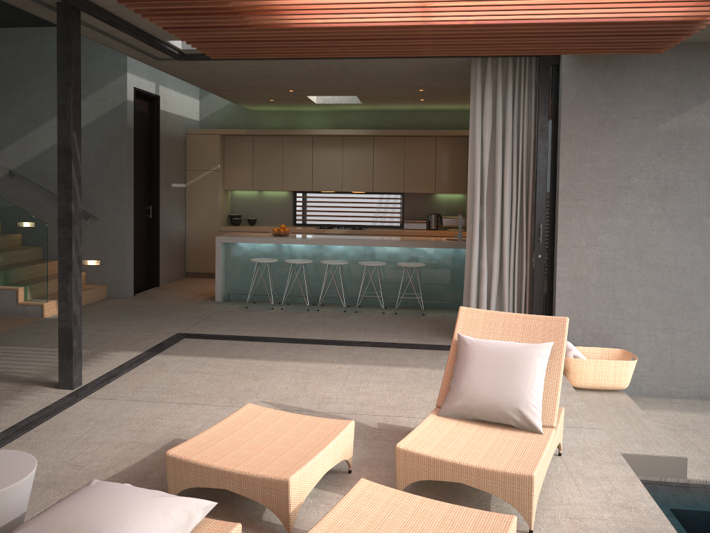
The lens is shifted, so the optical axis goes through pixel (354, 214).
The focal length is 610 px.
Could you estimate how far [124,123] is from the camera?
852 cm

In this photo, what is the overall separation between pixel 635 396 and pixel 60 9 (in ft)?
19.5

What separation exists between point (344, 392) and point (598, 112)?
134 inches

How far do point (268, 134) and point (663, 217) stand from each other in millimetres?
6536

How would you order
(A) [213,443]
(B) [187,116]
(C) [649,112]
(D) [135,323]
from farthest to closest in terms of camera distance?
(B) [187,116]
(D) [135,323]
(C) [649,112]
(A) [213,443]

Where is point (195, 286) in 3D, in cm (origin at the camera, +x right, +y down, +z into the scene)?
(-254, 113, 974)

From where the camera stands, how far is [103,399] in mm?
4586

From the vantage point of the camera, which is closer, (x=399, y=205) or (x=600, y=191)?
(x=600, y=191)

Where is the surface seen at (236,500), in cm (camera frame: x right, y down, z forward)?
(-60, 146, 313)

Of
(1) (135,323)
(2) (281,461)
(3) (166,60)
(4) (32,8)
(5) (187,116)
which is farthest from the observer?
(5) (187,116)

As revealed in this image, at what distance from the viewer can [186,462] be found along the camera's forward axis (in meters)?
2.96

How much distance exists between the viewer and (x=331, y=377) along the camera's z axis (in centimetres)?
519

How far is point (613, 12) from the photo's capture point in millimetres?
4006

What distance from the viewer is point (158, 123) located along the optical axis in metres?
9.49

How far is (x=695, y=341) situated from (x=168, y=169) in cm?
770

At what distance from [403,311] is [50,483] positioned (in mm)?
5176

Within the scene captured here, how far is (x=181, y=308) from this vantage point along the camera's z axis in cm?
795

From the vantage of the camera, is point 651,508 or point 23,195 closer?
point 651,508

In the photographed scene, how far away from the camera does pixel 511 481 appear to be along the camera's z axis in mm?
2875

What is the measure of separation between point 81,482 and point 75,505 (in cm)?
126

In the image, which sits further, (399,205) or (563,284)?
(399,205)

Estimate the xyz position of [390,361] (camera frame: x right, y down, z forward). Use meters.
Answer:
(0.33, 1.36, 5.70)

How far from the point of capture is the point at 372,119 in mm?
10748
